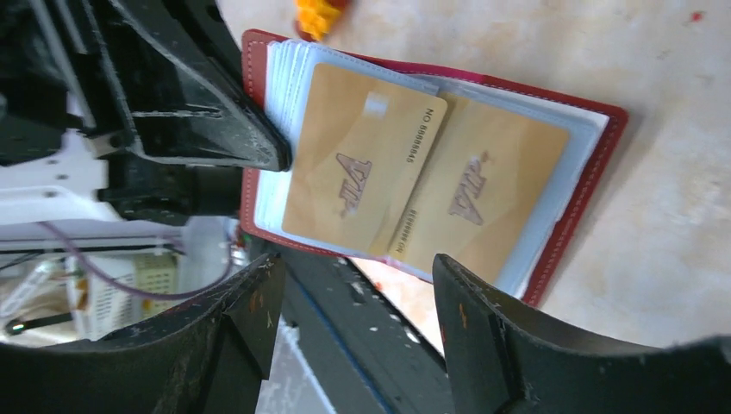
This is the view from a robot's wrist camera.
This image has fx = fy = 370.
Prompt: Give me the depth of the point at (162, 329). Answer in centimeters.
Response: 7.5 centimeters

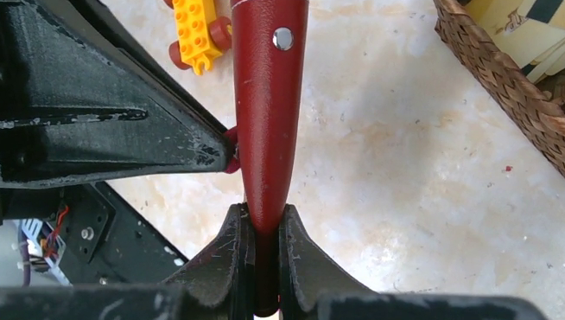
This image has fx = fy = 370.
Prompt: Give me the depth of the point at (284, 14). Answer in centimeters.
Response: 10.7 centimeters

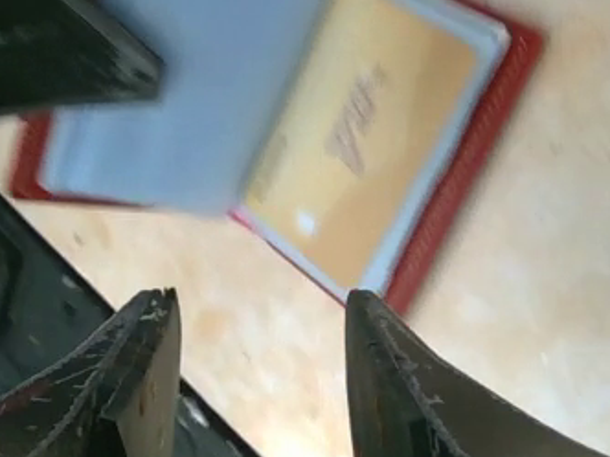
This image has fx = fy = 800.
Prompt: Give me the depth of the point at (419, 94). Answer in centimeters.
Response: 23.3 centimeters

